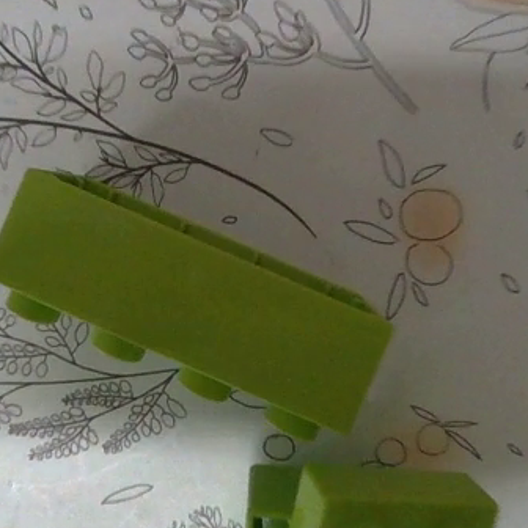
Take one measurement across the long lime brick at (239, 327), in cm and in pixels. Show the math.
Real span ≈ 6.3 cm
Endpoints: (4, 224), (369, 384)
Span in pixels = √((369 − 4)² + (384 − 224)²) = 399 px
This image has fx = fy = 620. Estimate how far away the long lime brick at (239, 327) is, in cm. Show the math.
Distance = focal length × real span ÷ span in pixels = 620 × 6.3 ÷ 399 = 9.8 cm
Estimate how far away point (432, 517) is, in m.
0.09
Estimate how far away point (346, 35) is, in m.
0.13
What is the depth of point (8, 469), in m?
0.13
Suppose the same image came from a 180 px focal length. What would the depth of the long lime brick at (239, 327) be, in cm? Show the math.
Distance = focal length × real span ÷ span in pixels = 180 × 6.3 ÷ 399 = 2.8 cm
